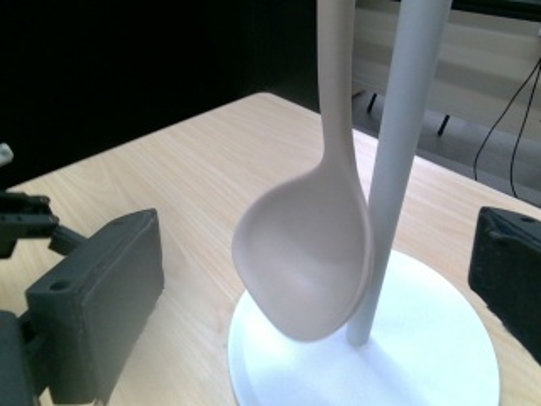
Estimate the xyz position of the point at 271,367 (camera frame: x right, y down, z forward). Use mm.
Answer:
(1, 126, 281)

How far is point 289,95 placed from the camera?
4.970 ft

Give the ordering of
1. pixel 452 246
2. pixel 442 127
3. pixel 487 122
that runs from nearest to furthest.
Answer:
pixel 452 246 → pixel 487 122 → pixel 442 127

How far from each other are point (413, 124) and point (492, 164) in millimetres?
1684

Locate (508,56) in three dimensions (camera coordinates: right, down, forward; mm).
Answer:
(808, -498, 1211)

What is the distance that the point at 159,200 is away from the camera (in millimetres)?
472

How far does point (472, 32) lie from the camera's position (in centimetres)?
125.5

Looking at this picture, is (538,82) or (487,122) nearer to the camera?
(538,82)

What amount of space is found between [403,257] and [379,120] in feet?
5.633

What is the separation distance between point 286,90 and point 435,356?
1370 millimetres

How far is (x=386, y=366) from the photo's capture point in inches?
10.83

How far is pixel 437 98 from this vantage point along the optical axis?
57.22 inches

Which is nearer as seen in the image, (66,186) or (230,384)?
(230,384)

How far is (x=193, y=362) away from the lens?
298mm

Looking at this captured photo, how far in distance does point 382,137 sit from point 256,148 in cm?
39.9

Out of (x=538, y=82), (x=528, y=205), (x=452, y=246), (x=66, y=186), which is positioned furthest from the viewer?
(x=538, y=82)

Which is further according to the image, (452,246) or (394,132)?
(452,246)

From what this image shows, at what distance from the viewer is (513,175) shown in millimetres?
1508

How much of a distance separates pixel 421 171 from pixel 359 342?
286 mm

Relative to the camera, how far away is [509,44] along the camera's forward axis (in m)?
1.192

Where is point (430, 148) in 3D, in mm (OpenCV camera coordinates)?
(755, -260, 1707)

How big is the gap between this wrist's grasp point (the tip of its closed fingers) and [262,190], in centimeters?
36.6

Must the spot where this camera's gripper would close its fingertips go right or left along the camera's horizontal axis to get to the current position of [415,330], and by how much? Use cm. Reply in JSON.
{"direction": "right", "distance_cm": 10.5}

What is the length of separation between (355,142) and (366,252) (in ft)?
1.391

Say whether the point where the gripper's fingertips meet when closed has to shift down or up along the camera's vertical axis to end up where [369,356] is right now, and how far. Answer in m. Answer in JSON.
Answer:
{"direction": "down", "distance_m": 0.113}

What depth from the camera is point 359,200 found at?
15.4 cm

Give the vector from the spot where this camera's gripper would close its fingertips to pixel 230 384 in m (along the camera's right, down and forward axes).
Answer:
(-0.043, 0.133, 0.171)
